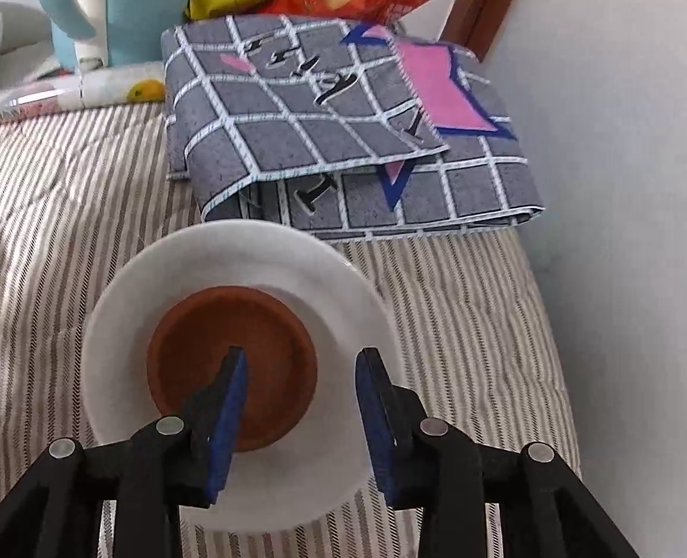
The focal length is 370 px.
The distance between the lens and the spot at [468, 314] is 230 mm.
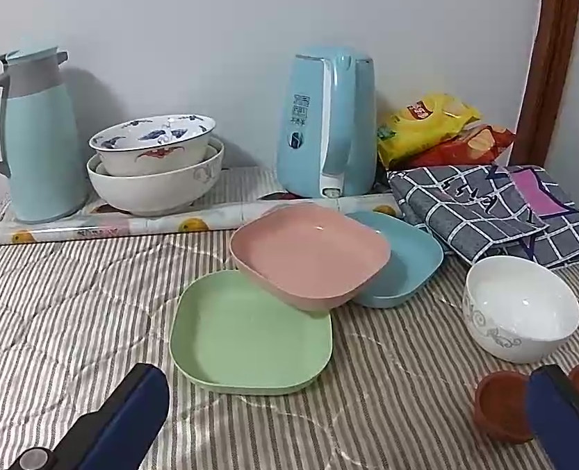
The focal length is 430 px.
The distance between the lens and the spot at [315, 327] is 387 mm.
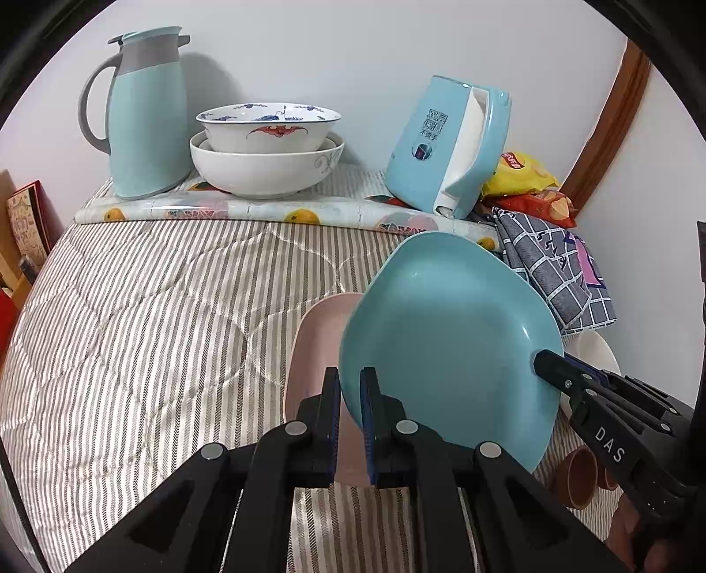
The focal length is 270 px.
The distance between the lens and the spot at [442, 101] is 251 mm.
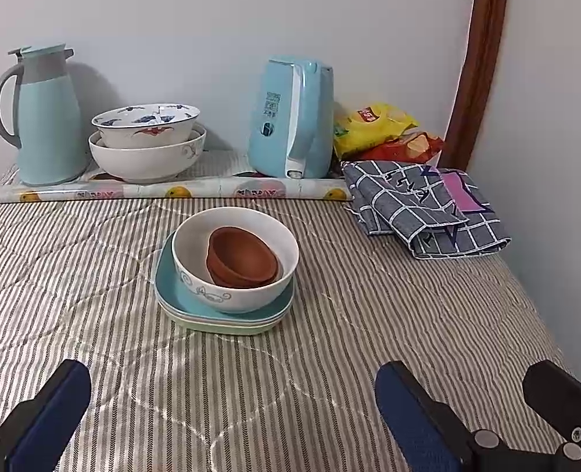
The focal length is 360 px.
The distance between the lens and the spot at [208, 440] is 248 mm.
